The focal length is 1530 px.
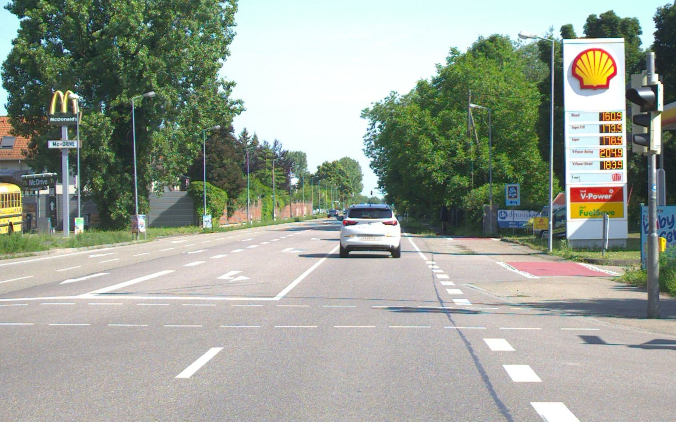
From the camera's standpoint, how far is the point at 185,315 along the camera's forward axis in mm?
21133

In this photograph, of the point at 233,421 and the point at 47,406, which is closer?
the point at 233,421

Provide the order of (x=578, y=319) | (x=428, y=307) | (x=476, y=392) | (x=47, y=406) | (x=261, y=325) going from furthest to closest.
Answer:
1. (x=428, y=307)
2. (x=578, y=319)
3. (x=261, y=325)
4. (x=476, y=392)
5. (x=47, y=406)

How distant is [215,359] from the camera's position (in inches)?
596

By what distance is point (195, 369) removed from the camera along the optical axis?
14234mm

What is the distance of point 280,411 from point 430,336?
21.8 feet

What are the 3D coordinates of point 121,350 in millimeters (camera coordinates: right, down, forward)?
(-2268, 1451, 16060)

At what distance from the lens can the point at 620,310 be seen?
22.9 meters

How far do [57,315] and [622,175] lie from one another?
33.0 metres

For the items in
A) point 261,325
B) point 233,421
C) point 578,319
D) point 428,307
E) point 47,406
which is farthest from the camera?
point 428,307

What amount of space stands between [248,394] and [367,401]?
106cm

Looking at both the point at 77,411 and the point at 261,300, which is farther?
the point at 261,300

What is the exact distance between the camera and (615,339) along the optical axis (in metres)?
17.8

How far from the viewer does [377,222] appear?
4459 centimetres

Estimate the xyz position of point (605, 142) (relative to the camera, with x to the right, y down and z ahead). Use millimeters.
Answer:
(8901, -2281, 50834)

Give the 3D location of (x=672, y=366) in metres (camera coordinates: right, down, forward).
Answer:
(3.24, 1.50, 14.76)

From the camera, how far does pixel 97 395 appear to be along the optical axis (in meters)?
12.3

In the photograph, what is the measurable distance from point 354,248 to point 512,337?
27.3 metres

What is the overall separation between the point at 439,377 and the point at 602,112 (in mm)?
38219

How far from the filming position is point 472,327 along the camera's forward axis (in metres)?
19.4

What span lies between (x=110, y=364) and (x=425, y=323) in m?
6.03

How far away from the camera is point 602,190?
50.9 m

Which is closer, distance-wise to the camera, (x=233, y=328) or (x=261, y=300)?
(x=233, y=328)
